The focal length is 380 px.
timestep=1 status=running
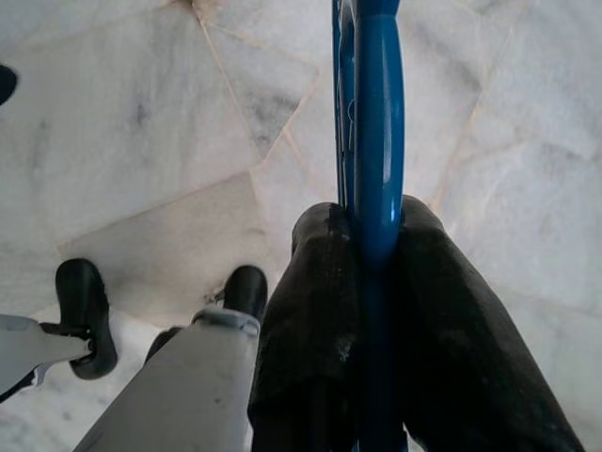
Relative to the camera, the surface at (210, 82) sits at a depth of 64 cm.
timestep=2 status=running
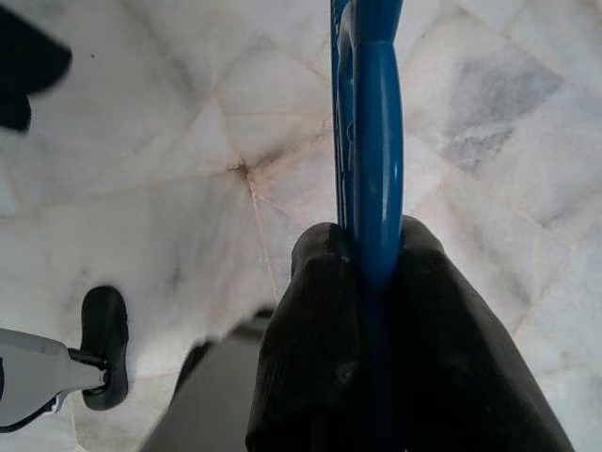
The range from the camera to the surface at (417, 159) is 67 cm.
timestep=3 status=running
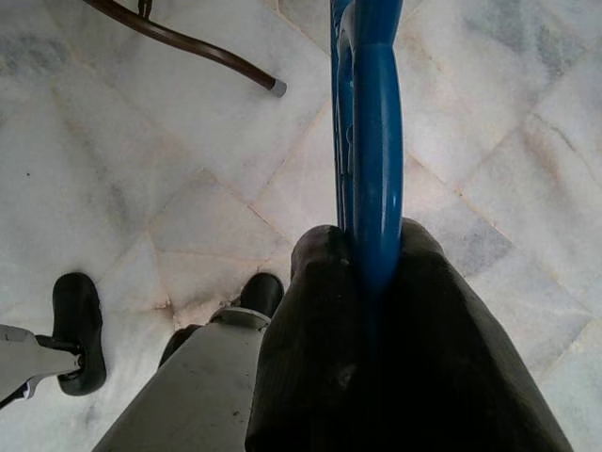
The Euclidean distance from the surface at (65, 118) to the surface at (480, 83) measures 71 cm.
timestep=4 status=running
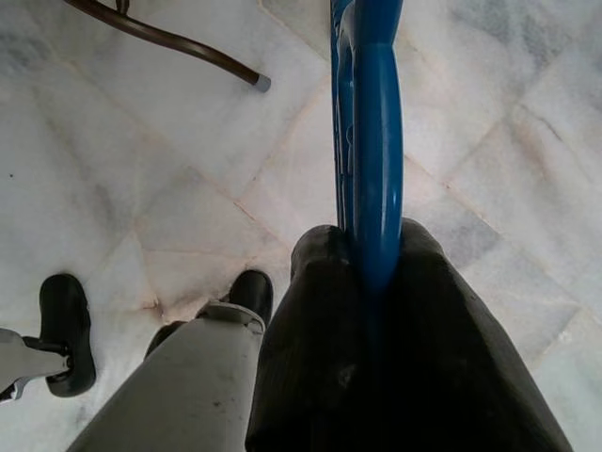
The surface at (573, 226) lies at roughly 67 cm from the camera.
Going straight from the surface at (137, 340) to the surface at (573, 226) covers 78 cm.
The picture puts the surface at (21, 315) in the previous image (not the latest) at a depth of 63 cm.
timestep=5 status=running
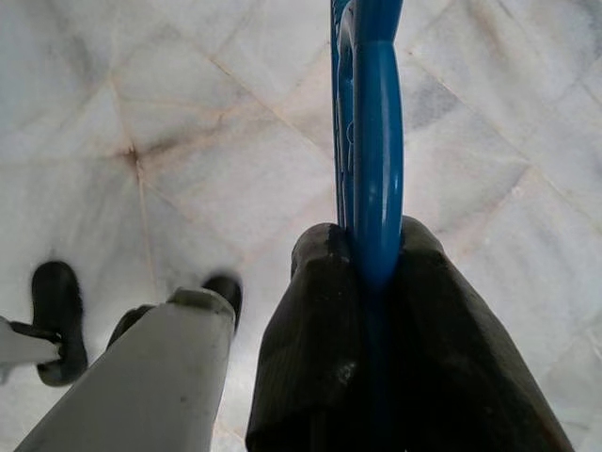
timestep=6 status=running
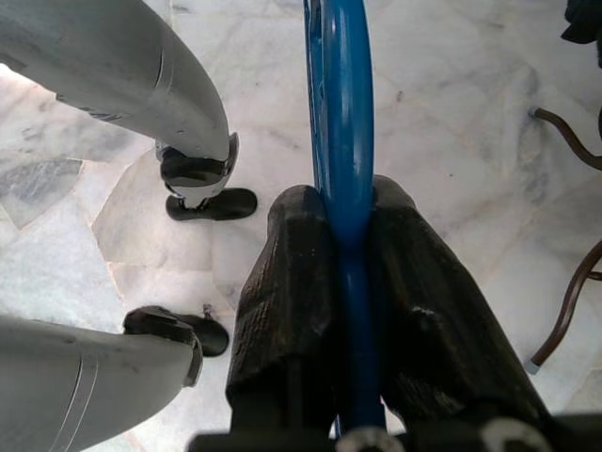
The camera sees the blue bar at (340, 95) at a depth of 7 cm.
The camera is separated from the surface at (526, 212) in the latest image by 88 cm.
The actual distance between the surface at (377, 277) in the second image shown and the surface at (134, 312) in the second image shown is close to 66 cm.
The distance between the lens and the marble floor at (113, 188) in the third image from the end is 63 cm.
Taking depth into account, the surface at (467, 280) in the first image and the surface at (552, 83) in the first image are 84 cm apart.
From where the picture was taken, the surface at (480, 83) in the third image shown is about 66 cm away.
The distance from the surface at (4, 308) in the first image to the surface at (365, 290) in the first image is 75 cm.
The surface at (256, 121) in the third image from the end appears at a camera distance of 64 cm.
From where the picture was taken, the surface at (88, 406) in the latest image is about 25 cm away.
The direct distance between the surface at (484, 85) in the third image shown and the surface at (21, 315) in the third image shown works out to 88 cm.
